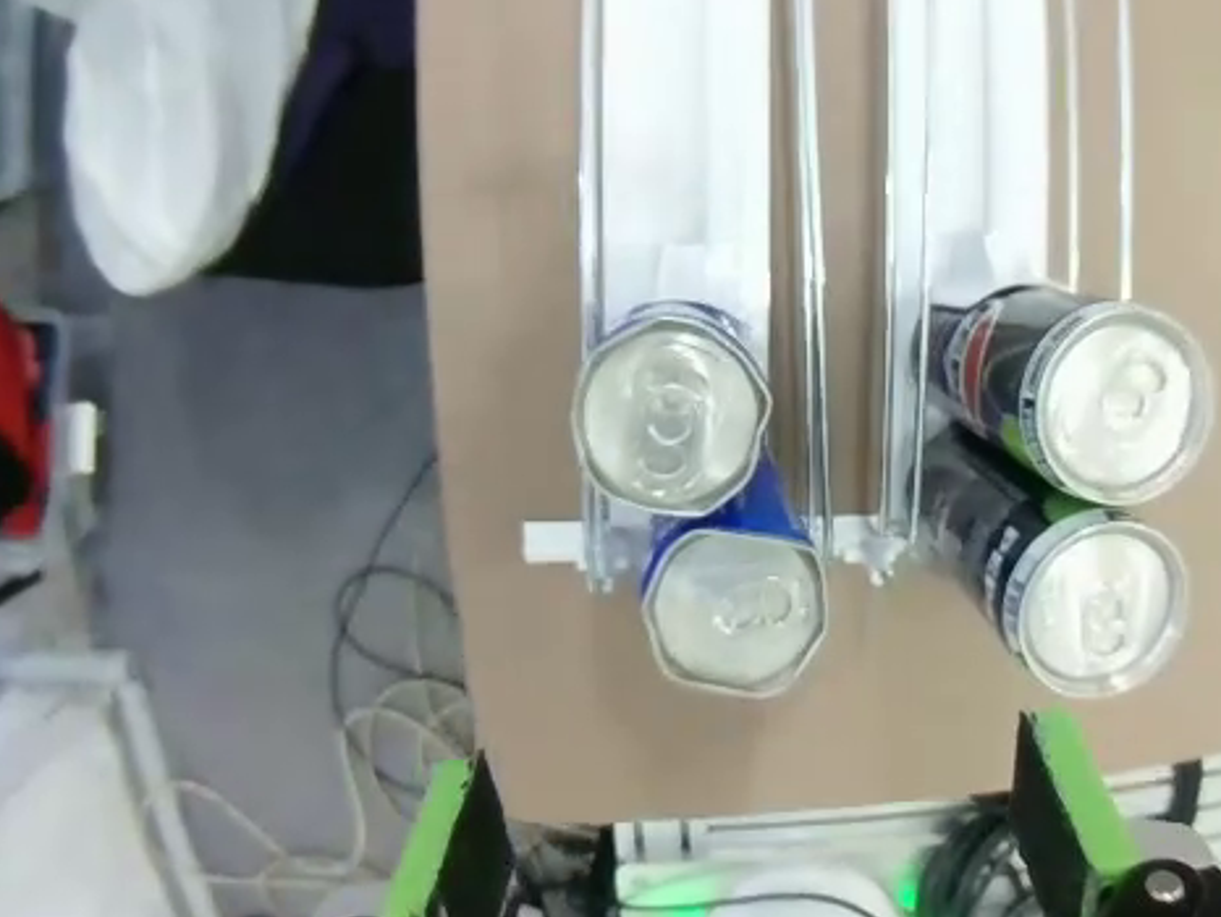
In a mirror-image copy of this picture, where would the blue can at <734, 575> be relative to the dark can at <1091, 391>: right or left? right
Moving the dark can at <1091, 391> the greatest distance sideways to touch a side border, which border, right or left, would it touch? left
